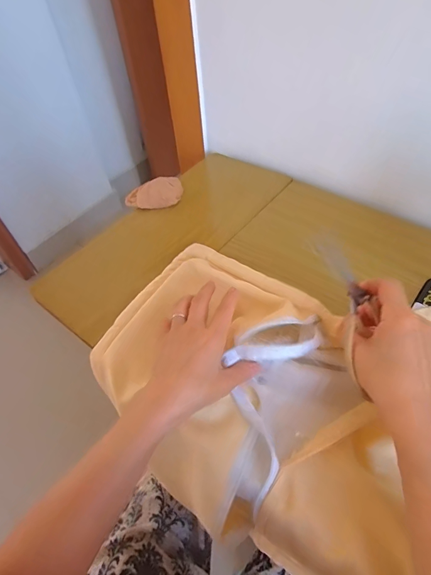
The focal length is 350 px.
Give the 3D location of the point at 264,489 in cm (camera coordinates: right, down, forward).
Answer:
(4.4, 17.9, 30.8)

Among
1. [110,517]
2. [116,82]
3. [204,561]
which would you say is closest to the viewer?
[110,517]

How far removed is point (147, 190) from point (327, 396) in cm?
42.2

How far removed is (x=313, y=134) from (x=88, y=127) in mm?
1385

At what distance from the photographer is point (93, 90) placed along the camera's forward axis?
162.1 centimetres

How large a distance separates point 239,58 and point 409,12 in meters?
0.27

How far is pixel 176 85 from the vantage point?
671 mm

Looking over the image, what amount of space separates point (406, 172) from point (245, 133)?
30.4 centimetres

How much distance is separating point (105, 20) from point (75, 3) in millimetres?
119

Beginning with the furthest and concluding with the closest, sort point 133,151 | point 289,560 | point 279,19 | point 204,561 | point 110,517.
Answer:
point 133,151 → point 279,19 → point 204,561 → point 289,560 → point 110,517

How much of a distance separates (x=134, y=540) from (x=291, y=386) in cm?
34.1

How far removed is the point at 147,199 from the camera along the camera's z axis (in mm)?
587

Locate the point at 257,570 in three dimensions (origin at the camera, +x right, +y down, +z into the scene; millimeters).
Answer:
(62, 411, 503)

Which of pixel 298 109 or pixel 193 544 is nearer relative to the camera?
pixel 193 544

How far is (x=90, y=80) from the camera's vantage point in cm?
159.0

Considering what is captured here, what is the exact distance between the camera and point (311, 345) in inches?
13.11

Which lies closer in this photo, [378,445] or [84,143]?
[378,445]

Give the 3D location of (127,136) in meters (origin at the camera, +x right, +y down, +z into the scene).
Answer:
(-0.442, -0.763, 1.787)

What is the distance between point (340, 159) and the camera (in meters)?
0.68

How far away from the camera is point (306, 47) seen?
60.9 centimetres

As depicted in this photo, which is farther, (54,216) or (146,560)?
(54,216)

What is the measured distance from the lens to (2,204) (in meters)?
1.56

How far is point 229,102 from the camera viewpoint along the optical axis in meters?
0.66
